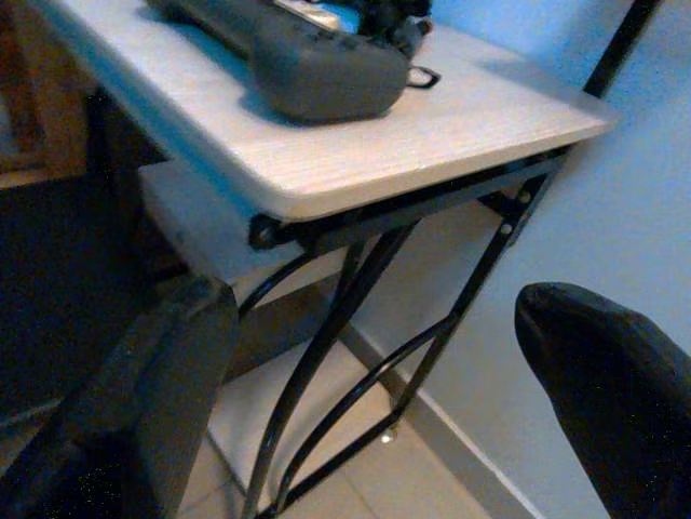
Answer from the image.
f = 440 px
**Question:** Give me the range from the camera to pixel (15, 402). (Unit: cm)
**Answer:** Roughly 36.3 cm

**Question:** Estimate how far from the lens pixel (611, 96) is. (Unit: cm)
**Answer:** Roughly 46.3 cm

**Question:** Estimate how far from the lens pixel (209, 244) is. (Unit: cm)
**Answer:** Roughly 64.1 cm

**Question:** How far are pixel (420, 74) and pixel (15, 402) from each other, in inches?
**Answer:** Roughly 16.8 in

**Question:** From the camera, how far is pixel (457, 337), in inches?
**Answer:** Roughly 29.2 in

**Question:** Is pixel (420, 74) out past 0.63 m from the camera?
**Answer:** No

